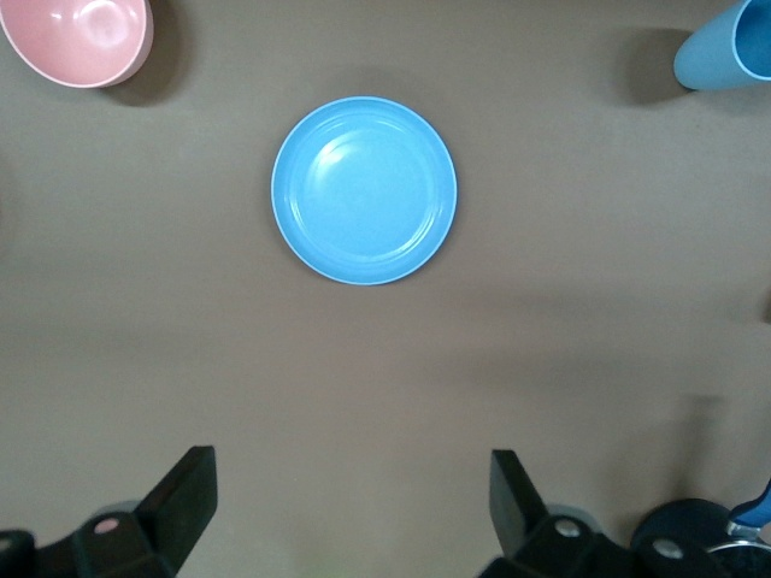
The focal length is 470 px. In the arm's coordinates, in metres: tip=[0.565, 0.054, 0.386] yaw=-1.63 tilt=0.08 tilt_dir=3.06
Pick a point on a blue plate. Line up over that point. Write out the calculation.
Blue plate: pixel (363, 190)
Where the gripper would land: (375, 280)
Gap right in the image: about -0.013 m
Gap up in the image: about 0.098 m
Image right, in the arm's axes = (cos(yaw), sin(yaw)) = (cos(-1.63), sin(-1.63)) = (-0.059, -0.998)
Image up, in the arm's axes = (-sin(yaw), cos(yaw)) = (0.998, -0.059)
Move = gap right * image right + gap up * image up = -0.013 * (-0.059, -0.998) + 0.098 * (0.998, -0.059) = (0.099, 0.007) m
Target = tip + move = (0.565, 0.054) + (0.099, 0.007) = (0.664, 0.061) m
Distance to move = sqrt(0.099^2 + 0.007^2) = 0.099 m
Lined up before moving (within 0.02 m)? 0.099 >= 0.02, so no
